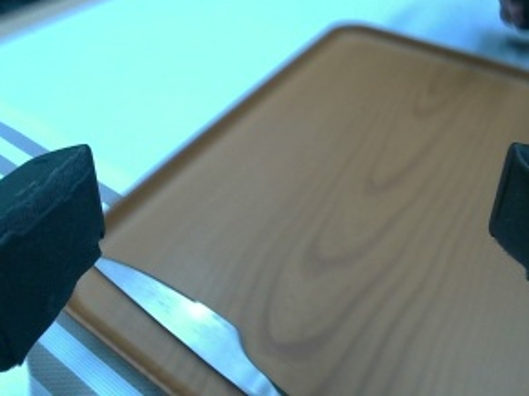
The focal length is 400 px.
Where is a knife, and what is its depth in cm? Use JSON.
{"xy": [194, 323], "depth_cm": 19.9}
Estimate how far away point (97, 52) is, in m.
0.398
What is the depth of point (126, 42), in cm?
41.4
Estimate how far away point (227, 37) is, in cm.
42.7
